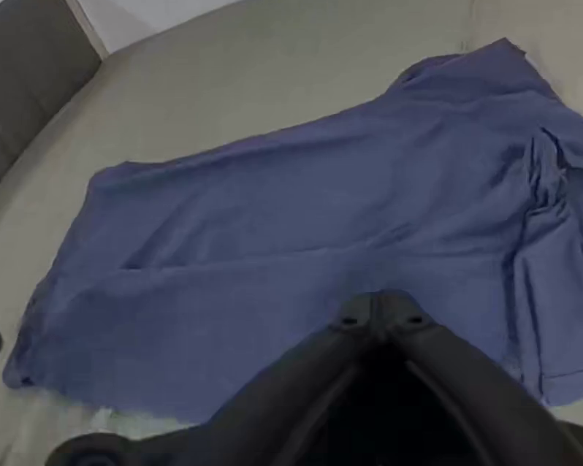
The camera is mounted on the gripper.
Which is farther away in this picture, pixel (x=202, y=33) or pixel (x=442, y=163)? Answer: Pixel (x=202, y=33).
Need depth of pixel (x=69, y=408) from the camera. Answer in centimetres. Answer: 38.8cm.
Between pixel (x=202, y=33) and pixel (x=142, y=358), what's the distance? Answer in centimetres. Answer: 82.9cm.
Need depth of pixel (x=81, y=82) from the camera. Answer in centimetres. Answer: 116.4cm.
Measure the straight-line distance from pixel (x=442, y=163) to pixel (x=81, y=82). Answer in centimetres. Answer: 120.5cm.
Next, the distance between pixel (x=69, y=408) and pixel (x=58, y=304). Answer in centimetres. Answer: 14.8cm.
